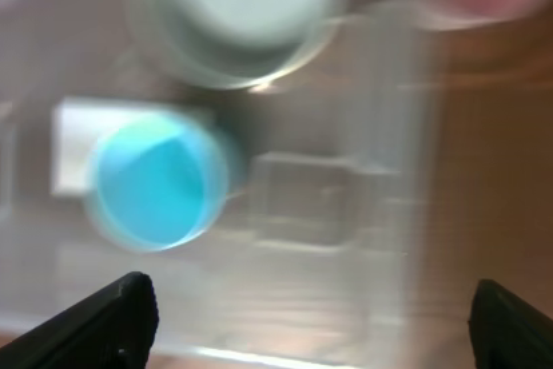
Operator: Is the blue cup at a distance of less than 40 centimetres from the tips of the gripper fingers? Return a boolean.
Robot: True
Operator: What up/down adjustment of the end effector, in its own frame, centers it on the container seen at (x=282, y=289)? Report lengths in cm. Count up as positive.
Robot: -16.6
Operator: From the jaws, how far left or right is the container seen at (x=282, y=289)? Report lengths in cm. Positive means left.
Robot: 2.1
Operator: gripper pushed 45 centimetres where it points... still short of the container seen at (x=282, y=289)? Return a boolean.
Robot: False
